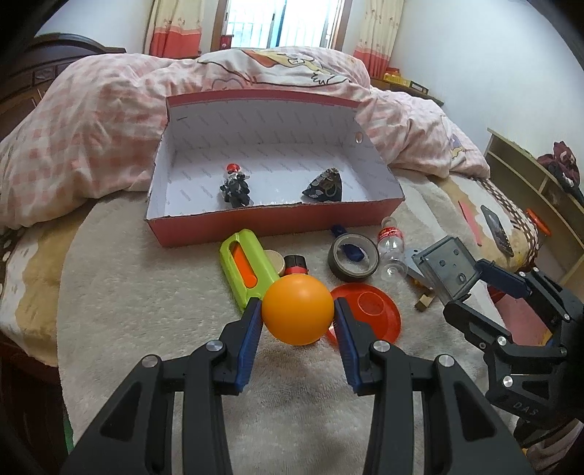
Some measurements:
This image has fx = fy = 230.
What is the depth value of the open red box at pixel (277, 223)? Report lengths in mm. 217 mm
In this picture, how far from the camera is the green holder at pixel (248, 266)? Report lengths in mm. 177 mm
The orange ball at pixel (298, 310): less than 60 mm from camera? no
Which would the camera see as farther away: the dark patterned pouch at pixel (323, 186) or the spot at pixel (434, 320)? the dark patterned pouch at pixel (323, 186)
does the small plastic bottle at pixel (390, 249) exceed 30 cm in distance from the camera no
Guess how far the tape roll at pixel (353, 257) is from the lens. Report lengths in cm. 22.6 cm
